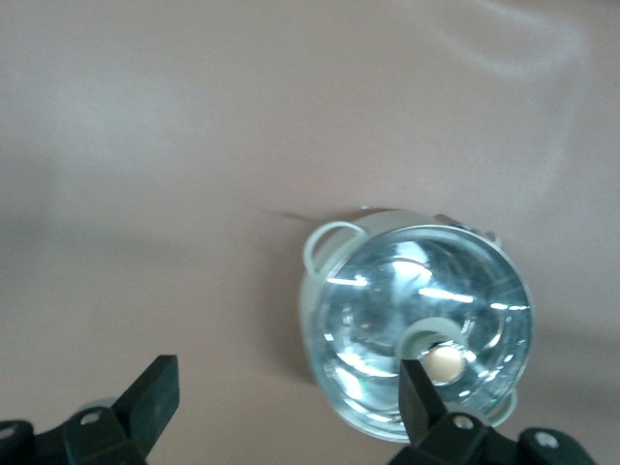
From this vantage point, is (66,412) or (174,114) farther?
(66,412)

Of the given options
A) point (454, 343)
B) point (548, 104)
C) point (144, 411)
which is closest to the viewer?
point (144, 411)

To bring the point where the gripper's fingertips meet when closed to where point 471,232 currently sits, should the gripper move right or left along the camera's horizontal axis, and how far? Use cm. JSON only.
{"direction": "right", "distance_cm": 17.1}

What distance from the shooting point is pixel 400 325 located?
48.1cm

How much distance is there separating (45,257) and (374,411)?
45.7 centimetres

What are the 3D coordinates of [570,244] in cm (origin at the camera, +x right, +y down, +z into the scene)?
(36.3, 1.1, 52.5)

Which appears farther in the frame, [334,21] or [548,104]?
[548,104]

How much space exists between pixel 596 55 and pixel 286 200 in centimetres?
45.0

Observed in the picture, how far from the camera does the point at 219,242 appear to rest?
1.633 ft

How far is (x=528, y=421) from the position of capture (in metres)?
0.561

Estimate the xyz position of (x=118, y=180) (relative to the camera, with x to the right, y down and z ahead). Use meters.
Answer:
(-0.249, -0.072, 0.478)

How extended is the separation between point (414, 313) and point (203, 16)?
454mm

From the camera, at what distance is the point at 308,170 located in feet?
1.610

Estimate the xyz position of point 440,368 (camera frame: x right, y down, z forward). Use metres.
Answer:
(0.113, 0.117, 0.332)

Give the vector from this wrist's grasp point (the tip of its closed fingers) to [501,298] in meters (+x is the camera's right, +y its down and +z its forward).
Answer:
(0.215, 0.005, 0.241)

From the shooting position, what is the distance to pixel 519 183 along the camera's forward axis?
50.9cm

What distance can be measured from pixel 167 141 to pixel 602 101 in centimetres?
57.7

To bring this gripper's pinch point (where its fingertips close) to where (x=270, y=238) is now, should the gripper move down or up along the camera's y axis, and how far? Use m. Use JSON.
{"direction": "up", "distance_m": 0.059}

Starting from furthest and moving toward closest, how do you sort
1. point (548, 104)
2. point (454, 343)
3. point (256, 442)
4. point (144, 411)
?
point (256, 442)
point (548, 104)
point (454, 343)
point (144, 411)

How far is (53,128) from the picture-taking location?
18.27 inches

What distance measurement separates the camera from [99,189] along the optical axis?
478 millimetres

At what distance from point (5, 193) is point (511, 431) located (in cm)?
77.7

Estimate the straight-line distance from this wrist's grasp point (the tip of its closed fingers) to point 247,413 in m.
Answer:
0.426

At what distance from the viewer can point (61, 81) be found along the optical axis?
458mm

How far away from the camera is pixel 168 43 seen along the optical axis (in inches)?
18.06

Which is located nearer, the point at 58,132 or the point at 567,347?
the point at 58,132

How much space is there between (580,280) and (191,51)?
61.4 centimetres
